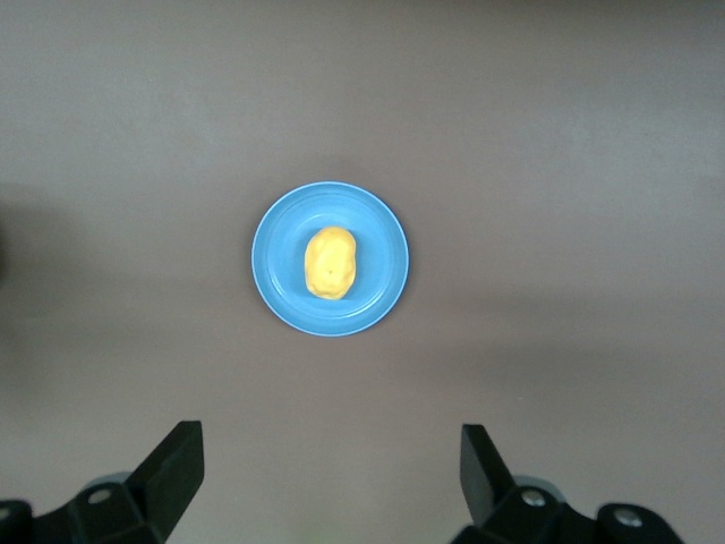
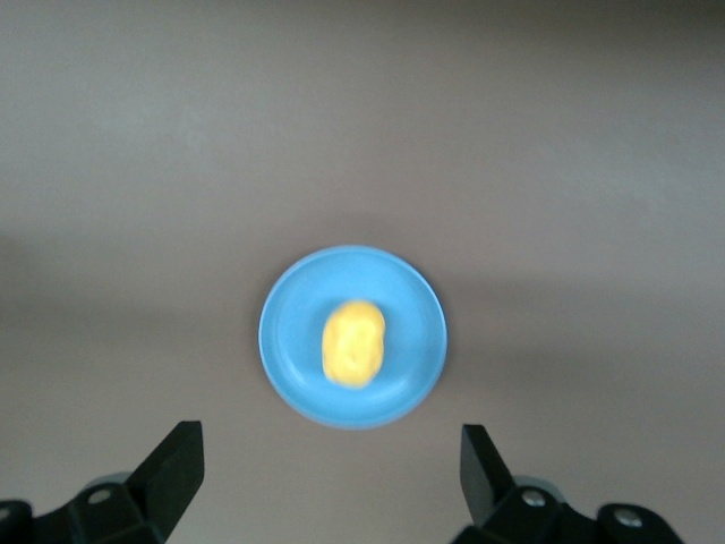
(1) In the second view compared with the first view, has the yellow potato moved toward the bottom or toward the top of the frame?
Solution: toward the bottom
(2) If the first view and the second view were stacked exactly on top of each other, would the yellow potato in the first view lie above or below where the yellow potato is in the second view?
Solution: above
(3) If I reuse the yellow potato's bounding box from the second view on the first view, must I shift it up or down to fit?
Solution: up
